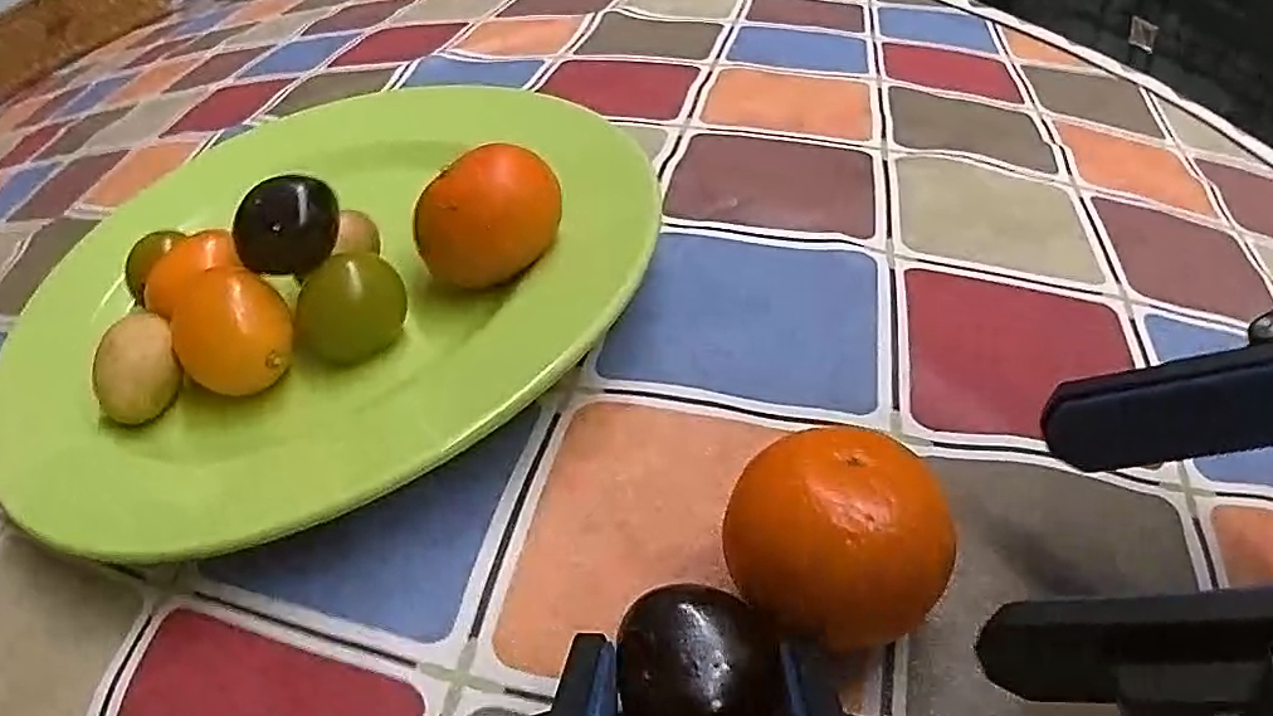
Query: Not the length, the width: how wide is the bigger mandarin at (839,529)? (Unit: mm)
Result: 39
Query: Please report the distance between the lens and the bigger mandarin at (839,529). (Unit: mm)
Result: 117
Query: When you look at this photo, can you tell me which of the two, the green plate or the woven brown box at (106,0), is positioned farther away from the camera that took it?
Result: woven brown box
